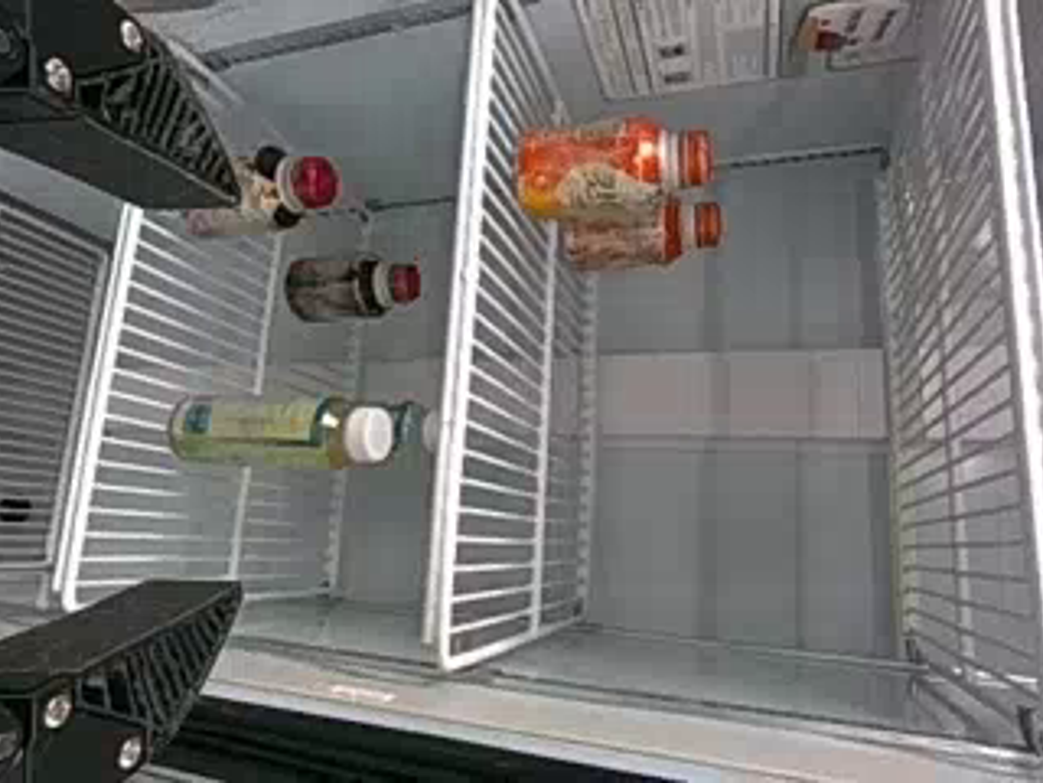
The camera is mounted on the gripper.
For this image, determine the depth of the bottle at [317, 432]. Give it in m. It's about 0.517 metres away.
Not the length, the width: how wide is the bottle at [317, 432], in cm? Close to 4.5 centimetres.
